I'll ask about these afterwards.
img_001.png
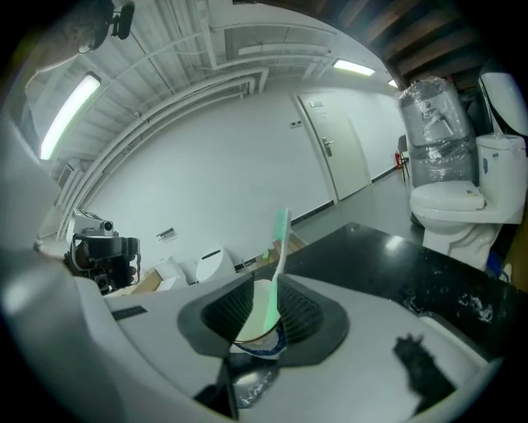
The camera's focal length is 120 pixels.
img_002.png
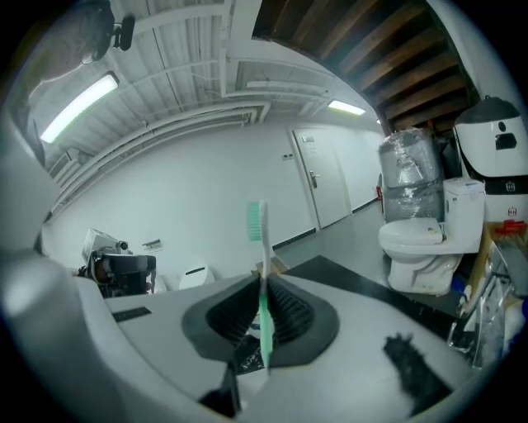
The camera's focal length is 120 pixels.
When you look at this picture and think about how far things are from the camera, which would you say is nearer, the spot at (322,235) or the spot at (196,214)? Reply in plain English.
Comparing the spot at (322,235) with the spot at (196,214), the nearer to the camera is the spot at (196,214).
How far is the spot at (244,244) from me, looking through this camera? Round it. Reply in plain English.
The distance from the camera to the spot at (244,244) is 6 feet.
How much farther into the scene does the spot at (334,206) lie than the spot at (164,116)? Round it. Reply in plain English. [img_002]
Compared with the spot at (164,116), the spot at (334,206) is farther from the lens by 4 feet.
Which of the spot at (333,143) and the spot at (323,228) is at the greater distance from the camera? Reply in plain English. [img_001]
Between the spot at (333,143) and the spot at (323,228), the greater distance from the camera belongs to the spot at (333,143).
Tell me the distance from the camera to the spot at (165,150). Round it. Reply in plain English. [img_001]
Measured from the camera, the spot at (165,150) is 5 feet away.
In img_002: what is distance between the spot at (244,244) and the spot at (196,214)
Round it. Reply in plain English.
The vector from the spot at (244,244) to the spot at (196,214) has a length of 3 feet.
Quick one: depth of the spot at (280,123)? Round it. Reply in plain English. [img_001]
From the lens, the spot at (280,123) is about 6 feet away.
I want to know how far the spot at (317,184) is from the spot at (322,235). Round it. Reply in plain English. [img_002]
The distance separating the spot at (317,184) and the spot at (322,235) is roughly 3 feet.
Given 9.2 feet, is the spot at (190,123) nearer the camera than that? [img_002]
yep
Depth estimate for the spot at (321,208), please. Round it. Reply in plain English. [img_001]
The spot at (321,208) sits 7 feet from the camera.
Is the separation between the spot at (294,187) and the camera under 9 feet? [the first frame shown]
yep
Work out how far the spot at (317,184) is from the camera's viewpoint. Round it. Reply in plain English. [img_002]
Relative to the camera, the spot at (317,184) sits at a depth of 8 feet.
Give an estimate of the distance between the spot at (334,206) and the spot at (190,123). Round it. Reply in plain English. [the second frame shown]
The actual distance between the spot at (334,206) and the spot at (190,123) is close to 10 feet.
